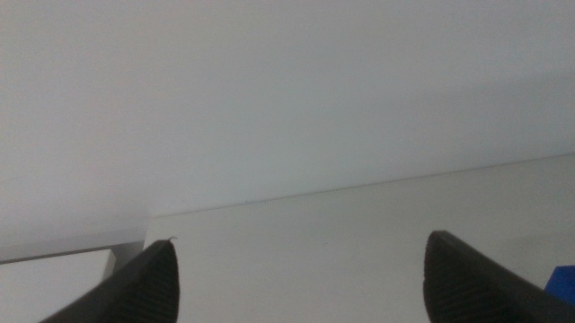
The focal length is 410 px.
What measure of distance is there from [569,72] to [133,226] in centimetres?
76.5

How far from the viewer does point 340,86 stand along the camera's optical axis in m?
0.60

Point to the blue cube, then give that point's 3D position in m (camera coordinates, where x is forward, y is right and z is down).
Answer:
[565, 278], at (0.382, 0.261, 0.110)

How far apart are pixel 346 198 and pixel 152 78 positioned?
36.7 centimetres

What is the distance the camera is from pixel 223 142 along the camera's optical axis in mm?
636

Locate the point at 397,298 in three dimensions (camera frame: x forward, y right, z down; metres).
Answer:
(0.548, 0.148, 0.184)

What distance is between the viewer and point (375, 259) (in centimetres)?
60.0

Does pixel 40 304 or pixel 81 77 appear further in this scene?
pixel 40 304

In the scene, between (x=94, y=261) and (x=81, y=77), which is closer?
(x=81, y=77)

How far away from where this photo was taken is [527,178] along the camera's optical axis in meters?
0.70

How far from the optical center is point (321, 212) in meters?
0.69

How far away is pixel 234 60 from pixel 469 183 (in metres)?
0.44

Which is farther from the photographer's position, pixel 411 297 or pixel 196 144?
pixel 196 144

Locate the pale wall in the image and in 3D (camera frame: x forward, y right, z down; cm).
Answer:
(269, 81), at (58.5, -2.6, -11.6)

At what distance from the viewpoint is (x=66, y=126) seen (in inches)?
23.15

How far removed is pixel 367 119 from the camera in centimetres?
64.5

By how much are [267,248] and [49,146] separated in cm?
35.8

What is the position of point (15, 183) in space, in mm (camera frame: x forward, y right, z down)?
(635, -422, 34)

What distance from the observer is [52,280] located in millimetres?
628
